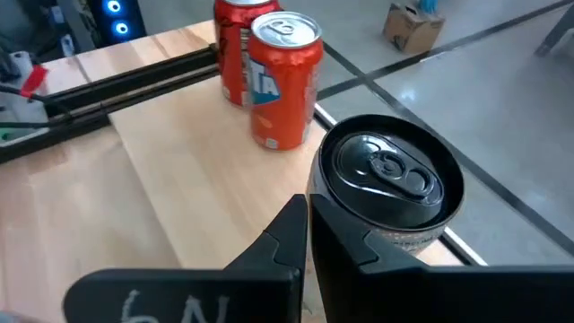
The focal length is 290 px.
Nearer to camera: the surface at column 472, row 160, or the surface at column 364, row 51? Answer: The surface at column 472, row 160.
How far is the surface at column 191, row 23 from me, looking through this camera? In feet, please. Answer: About 7.0 feet.
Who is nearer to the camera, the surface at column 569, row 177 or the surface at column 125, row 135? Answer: The surface at column 125, row 135.
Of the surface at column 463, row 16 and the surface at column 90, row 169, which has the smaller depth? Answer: The surface at column 90, row 169.
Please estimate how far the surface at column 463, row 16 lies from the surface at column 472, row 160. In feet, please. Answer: About 5.4 feet.
